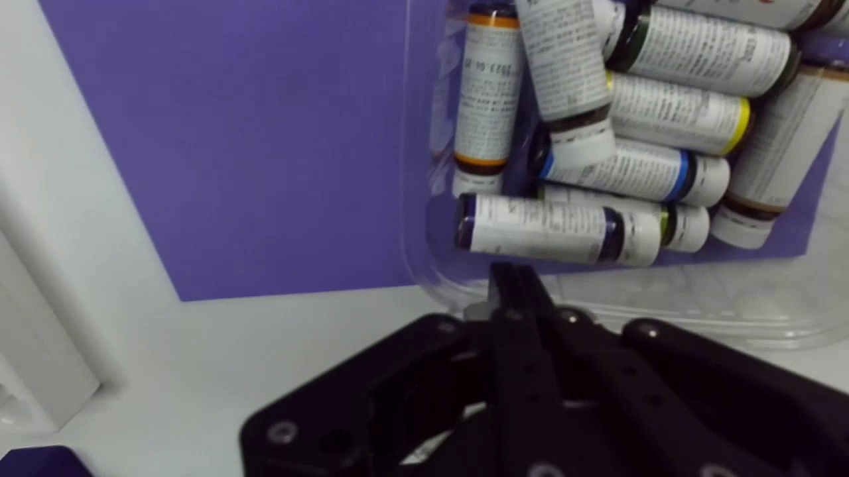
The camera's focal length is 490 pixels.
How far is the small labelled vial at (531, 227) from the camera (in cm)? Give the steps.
Physical span ≈ 8.2 cm
Edge pixels: (457, 221), (660, 240)
Apparent span = √((660 − 457)² + (240 − 221)²) = 204 px
Distance = focal length × physical span ÷ apparent span = 490 × 8.2 ÷ 204 = 19.7 cm
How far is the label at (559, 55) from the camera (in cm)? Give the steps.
Physical span ≈ 2.2 cm
Edge pixels: (528, 62), (598, 47)
Apparent span = √((598 − 528)² + (62 − 47)²) = 72 px
Distance = focal length × physical span ÷ apparent span = 490 × 2.2 ÷ 72 = 15.0 cm
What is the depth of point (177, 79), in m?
0.214
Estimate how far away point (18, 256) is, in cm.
27.1
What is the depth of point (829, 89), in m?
0.169
